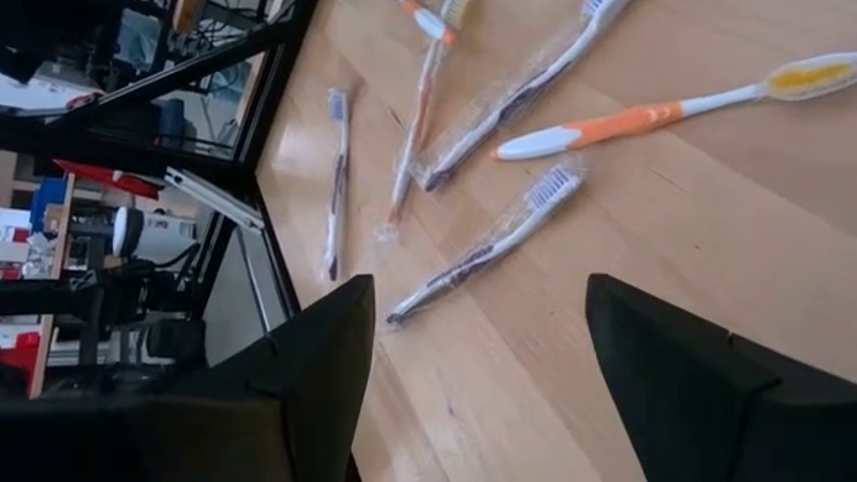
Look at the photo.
Looking through the gripper camera, what's the vertical distance between the gripper's aim line and the orange-and-white toothbrush at (810, 78) (meters)?
0.043 metres up in the tool frame.
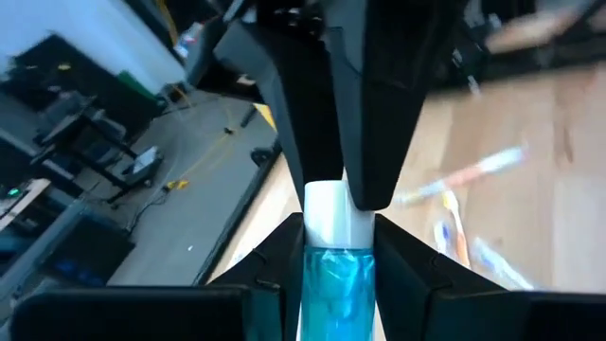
Looking through the gripper camera, what's the vertical distance between the gripper's aim line and the small blue bottle at (337, 297) (meters)?
0.010 metres down in the tool frame.
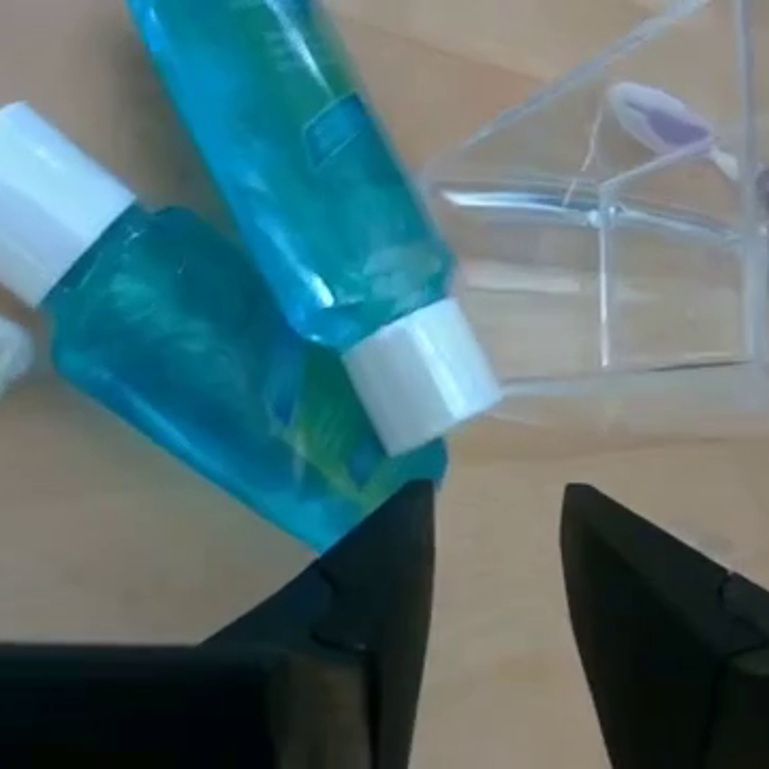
Looking through the gripper camera, what's the vertical distance between the gripper's aim line and the small blue bottle at (180, 349) (meters)?
0.025 metres up in the tool frame.
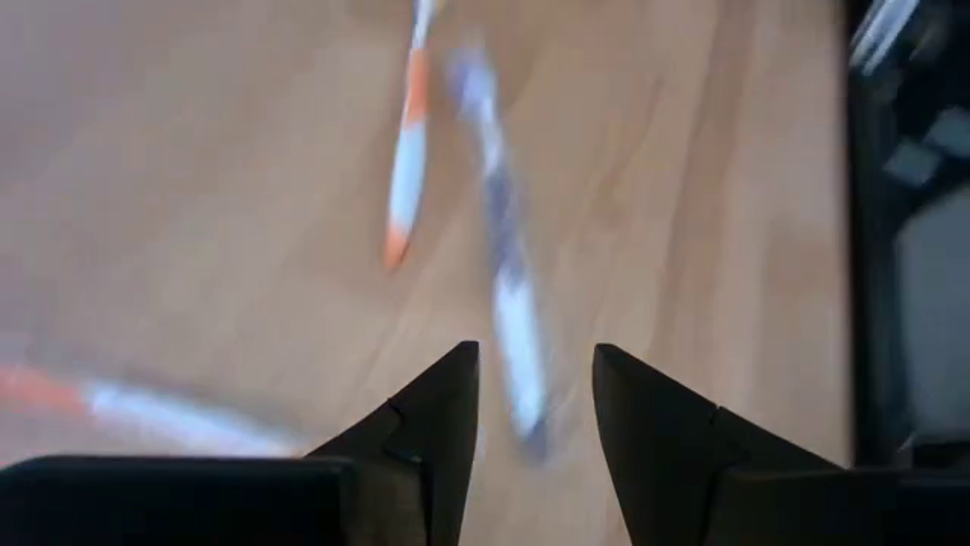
Looking through the gripper camera, what's the vertical distance between the gripper's aim line and the toothbrush at (473, 73) (meters)?
0.069 metres up in the tool frame.
